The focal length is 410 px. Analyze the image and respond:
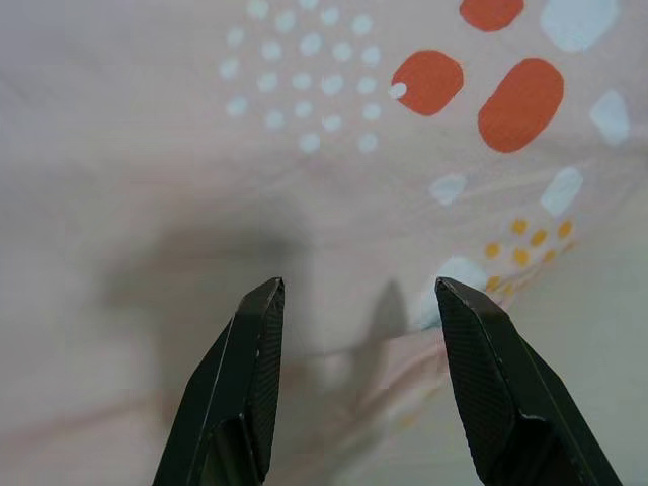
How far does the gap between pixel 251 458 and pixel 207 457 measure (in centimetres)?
1.4

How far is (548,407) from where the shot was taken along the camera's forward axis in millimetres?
70

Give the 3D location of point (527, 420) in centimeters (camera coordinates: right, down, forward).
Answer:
(3.4, 3.1, 6.9)

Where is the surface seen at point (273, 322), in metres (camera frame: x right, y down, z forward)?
(-0.012, 0.020, 0.097)

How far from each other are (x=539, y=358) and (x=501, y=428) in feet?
0.050

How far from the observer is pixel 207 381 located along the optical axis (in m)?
0.076

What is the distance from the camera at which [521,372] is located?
0.248 ft

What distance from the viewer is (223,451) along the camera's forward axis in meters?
0.069

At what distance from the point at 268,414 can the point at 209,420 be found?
2.0 cm

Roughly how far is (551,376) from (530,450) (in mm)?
14

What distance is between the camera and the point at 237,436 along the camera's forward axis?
7.0 centimetres

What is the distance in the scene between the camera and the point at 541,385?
7.3cm

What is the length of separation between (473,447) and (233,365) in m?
0.052

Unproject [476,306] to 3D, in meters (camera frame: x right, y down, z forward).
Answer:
(0.034, 0.015, 0.092)

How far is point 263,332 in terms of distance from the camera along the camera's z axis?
0.285ft

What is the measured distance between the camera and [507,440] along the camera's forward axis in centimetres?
7.2

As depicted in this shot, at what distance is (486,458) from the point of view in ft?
0.260
